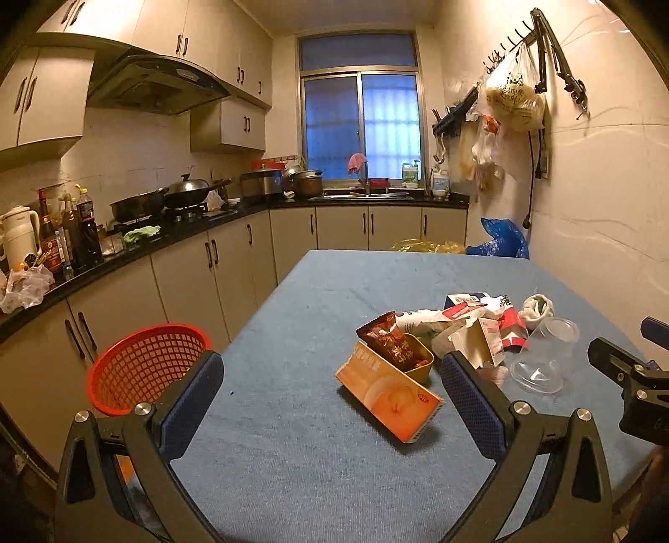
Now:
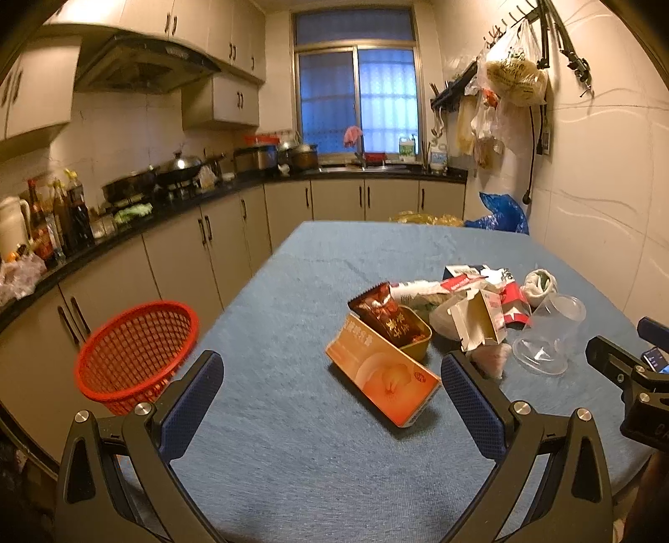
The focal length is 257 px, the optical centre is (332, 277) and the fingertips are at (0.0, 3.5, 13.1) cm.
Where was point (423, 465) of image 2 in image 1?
[426, 477]
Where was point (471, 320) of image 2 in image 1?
[470, 346]
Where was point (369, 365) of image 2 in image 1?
[376, 387]
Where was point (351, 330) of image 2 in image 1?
[360, 356]
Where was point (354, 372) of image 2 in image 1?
[362, 394]
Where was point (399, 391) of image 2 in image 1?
[404, 410]
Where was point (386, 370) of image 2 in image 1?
[392, 392]
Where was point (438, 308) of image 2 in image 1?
[440, 334]
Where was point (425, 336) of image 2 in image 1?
[427, 361]
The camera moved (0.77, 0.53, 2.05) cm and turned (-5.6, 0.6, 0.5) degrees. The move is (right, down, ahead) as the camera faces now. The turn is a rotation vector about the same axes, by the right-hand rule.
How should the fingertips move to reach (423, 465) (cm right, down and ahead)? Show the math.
Same point in image 1: (426, 477)
Lens distortion: too large to triangulate
Depth ≈ 14.0 cm
Right of the camera ≈ 6.6 cm
Down from the camera ≈ 13.7 cm
Offset = (right, down, depth) - fingertips = (6.6, 13.7, 14.0) - (0.0, 3.5, 13.1) = (6.6, 10.2, 0.9) cm
If I closed now, would that point be between the fingertips? no
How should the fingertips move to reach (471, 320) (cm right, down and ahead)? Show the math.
Same point in image 1: (470, 346)
Lens distortion: too large to triangulate
Depth ≈ 20.4 cm
Right of the camera ≈ 12.5 cm
Down from the camera ≈ 3.9 cm
Offset = (right, down, depth) - fingertips = (12.5, 3.9, 20.4) - (0.0, 3.5, 13.1) = (12.5, 0.4, 7.3) cm
If I closed now, would that point be between the fingertips? no
